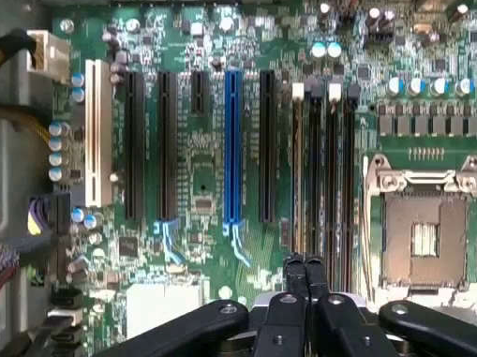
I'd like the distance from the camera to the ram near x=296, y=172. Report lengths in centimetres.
Approximately 22.3 centimetres
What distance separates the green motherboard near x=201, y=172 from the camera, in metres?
Approximately 0.228 metres
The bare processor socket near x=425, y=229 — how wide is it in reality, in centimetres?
Approximately 4.8 centimetres
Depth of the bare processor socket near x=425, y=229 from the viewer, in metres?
Approximately 0.221 metres
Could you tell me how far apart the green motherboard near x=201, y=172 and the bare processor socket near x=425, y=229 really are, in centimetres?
Approximately 14.0 centimetres
